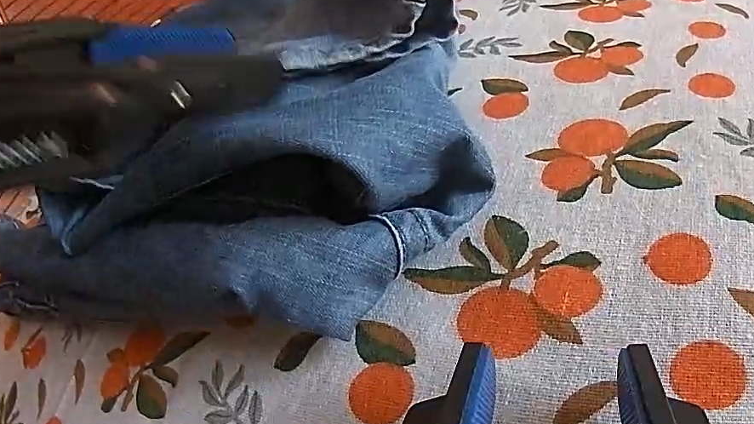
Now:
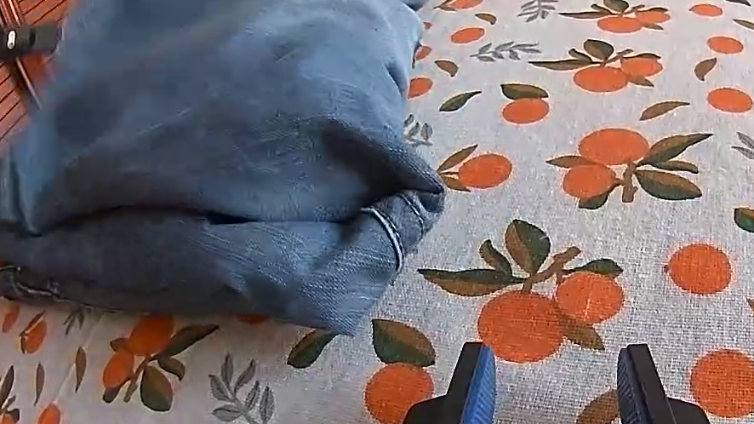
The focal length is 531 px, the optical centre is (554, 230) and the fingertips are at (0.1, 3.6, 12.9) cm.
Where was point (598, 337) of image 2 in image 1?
[576, 331]
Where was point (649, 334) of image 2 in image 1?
[628, 326]
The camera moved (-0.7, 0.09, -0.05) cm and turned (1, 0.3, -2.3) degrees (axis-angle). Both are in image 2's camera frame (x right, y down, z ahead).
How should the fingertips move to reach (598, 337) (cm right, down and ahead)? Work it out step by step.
Match in image 1: (576, 331)
Lens distortion: small
Without the rotation = (576, 331) rotated by (-1, -0.3, 2.3) degrees = (569, 341)
Disparity in x = 569 - 598 = -29 px
Pixels from centre = 569 - 554 = 15 px
Depth = (focal length · move right - pixels from centre · move ahead) / disparity = (531 · (-0.7) - 15 · (-0.05)) / (-29) = (-371.7 - (-0.75)) / (-29) = -370.95 / (-29) = 12.8 cm
Right of the camera = (x - centre x) · depth / focal length = (598 - 554) · 12.8 / 531 = 1.1 cm
Down from the camera = (y - centre y) · depth / focal length = (337 - 230) · 12.8 / 531 = 2.6 cm
Offset = (right, down, depth) - fingertips = (1.1, 2.6, 12.8) - (0.1, 3.6, 12.9) = (1.0, -1.0, -0.1) cm
Between the fingers? maybe
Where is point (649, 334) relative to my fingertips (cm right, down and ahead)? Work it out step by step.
Match in image 1: (628, 326)
Lens distortion: small
Without the rotation = (628, 326) rotated by (-1, -0.3, 2.3) degrees = (621, 338)
Disparity in x = 621 - 649 = -28 px
Pixels from centre = 621 - 554 = 67 px
Depth = (focal length · move right - pixels from centre · move ahead) / disparity = (531 · (-0.7) - 67 · (-0.05)) / (-28) = (-371.7 - (-3.35)) / (-28) = -368.35 / (-28) = 13.2 cm
Right of the camera = (x - centre x) · depth / focal length = (649 - 554) · 13.2 / 531 = 2.4 cm
Down from the camera = (y - centre y) · depth / focal length = (334 - 230) · 13.2 / 531 = 2.6 cm
Offset = (right, down, depth) - fingertips = (2.4, 2.6, 13.2) - (0.1, 3.6, 12.9) = (2.3, -1.0, 0.3) cm
Between the fingers? maybe
